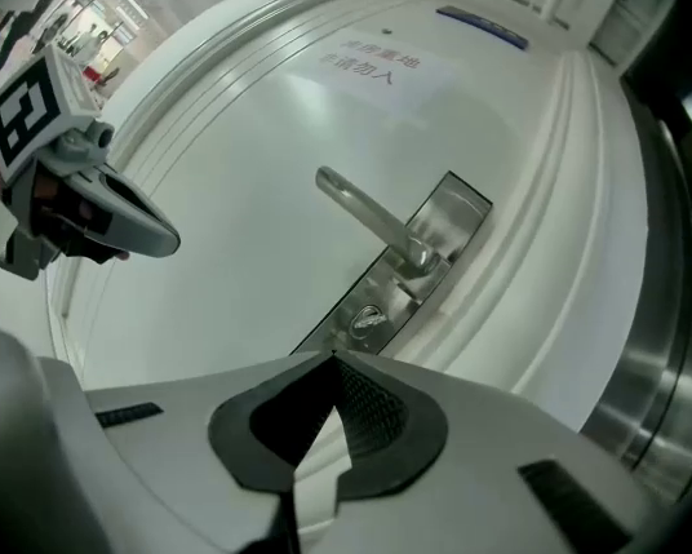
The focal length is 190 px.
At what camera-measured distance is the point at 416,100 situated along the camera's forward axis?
22.3 centimetres

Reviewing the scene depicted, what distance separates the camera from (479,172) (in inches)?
8.06

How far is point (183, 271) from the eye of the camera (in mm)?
250

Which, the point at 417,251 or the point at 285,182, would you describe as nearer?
the point at 417,251

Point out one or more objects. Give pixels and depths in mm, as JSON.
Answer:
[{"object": "lever handle", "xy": [359, 209], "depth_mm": 156}, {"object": "steel lock plate", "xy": [451, 216], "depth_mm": 203}, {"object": "key cylinder", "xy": [368, 318], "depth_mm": 203}]

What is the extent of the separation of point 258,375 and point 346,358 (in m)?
0.046

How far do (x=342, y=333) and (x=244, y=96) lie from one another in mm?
476

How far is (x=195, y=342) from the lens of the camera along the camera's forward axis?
9.35 inches

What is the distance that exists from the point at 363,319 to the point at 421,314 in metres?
0.063

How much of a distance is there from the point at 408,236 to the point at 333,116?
24.0cm

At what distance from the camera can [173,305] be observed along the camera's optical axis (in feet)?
0.812

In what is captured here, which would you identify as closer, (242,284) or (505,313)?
(505,313)

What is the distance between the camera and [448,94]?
0.216 meters

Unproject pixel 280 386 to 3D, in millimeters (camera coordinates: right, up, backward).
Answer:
(-26, -45, -72)

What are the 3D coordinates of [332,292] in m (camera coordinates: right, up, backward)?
(-0.015, -0.018, -0.220)

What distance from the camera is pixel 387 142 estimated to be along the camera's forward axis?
224 millimetres

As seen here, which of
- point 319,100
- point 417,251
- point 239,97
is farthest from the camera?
point 239,97

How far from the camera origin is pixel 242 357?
0.227 metres
